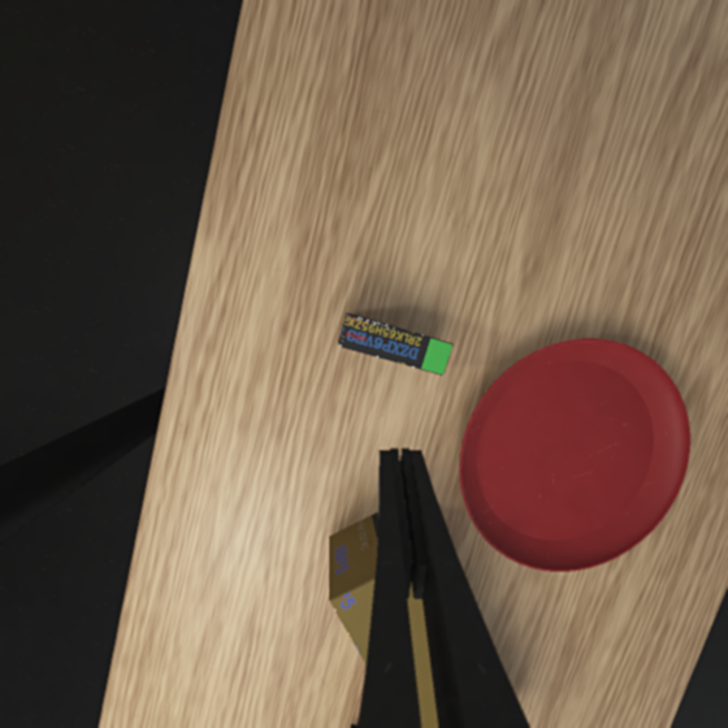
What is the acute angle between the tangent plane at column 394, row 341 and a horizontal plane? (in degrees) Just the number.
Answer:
0
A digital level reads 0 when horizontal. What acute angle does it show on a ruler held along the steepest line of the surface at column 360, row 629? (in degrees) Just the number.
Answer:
0
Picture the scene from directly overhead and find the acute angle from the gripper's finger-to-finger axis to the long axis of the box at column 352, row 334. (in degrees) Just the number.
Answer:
16
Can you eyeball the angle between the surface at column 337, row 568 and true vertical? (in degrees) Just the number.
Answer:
0
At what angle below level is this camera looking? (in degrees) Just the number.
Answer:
80
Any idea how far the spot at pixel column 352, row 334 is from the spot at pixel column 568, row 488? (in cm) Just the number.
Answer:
22
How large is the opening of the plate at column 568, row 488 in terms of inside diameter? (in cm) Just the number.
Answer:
18
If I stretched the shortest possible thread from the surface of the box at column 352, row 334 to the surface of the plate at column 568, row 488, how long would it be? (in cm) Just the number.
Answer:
4
